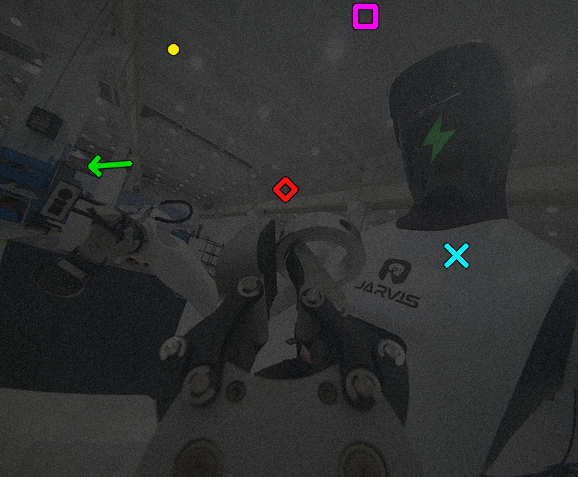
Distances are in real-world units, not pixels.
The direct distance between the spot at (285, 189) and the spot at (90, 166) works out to 6.6 m.
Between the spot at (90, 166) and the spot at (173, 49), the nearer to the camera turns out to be the spot at (173, 49).
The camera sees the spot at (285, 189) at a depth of 8.2 m.
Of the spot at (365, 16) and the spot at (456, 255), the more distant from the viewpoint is the spot at (365, 16).
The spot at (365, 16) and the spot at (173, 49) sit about 4.1 m from each other.
